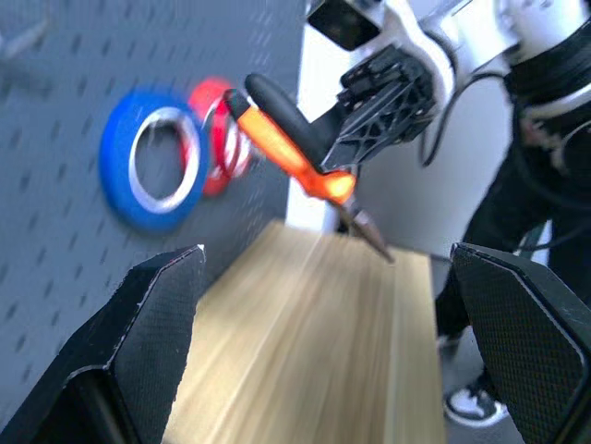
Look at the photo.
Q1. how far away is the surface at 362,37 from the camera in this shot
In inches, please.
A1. Depth: 9.0 inches.

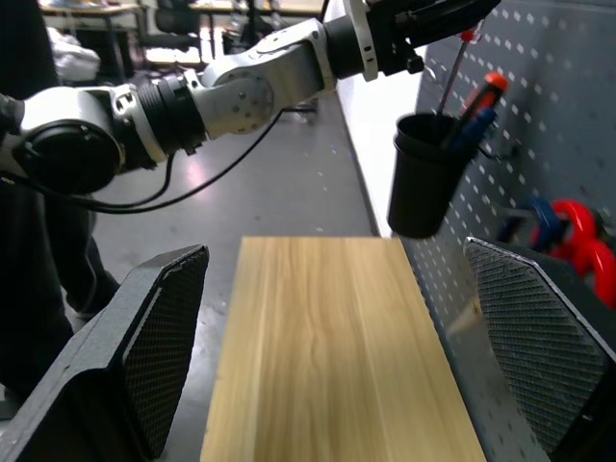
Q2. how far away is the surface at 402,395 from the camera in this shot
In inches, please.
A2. Depth: 16.7 inches.

